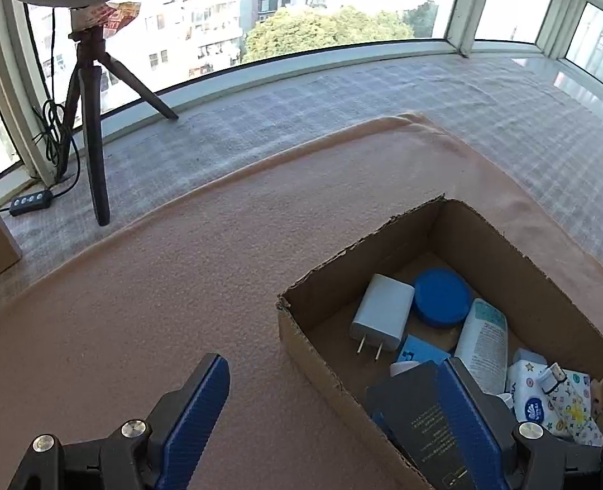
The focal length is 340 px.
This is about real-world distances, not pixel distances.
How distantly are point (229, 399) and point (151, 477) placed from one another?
0.168 m

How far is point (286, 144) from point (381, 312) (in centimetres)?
24.7

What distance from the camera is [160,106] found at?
15.45 inches

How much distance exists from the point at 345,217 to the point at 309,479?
22.9 centimetres

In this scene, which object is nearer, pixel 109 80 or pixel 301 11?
pixel 109 80

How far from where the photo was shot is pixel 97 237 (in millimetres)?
303

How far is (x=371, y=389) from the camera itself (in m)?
0.187

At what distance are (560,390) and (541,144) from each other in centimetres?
46.7

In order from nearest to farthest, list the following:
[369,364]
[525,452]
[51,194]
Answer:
[525,452], [369,364], [51,194]

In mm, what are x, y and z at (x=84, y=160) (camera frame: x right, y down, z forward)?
(-291, -116, 382)

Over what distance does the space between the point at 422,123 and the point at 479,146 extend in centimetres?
9.1

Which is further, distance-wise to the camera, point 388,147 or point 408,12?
point 408,12

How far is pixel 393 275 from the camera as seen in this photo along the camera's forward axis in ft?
0.909

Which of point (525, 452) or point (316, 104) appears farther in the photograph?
point (316, 104)

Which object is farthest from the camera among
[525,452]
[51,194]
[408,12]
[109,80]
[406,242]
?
[408,12]

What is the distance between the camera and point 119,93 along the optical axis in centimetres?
40.7

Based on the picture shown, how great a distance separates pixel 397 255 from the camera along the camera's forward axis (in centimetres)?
26.6

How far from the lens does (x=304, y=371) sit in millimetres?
224

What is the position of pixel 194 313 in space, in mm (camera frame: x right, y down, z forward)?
(-85, 52, 256)

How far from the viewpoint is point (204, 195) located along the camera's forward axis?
336 millimetres

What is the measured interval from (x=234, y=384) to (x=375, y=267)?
0.135 metres

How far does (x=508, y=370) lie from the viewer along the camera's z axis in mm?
210

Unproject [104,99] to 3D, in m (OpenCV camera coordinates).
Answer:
(-0.283, -0.207, 0.399)
